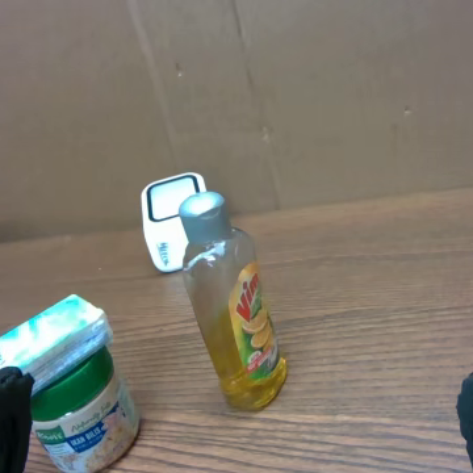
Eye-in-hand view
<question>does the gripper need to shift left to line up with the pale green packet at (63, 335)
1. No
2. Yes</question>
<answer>2</answer>
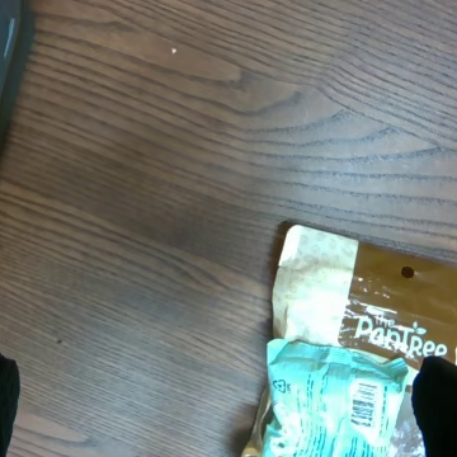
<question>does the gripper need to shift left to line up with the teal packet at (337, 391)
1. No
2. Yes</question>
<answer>1</answer>
